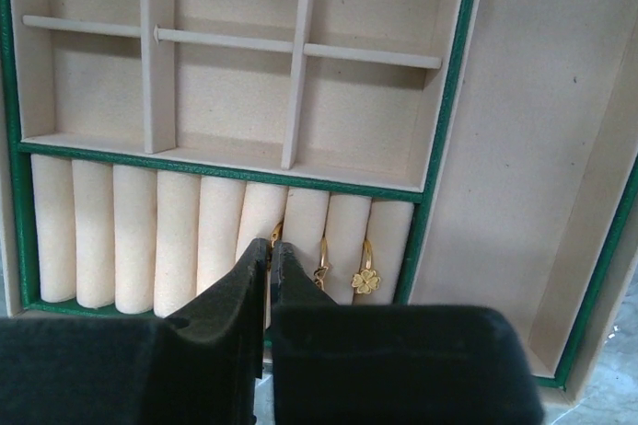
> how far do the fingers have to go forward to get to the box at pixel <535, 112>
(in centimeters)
3.5 centimeters
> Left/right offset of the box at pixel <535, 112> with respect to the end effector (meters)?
Right 0.094 meters
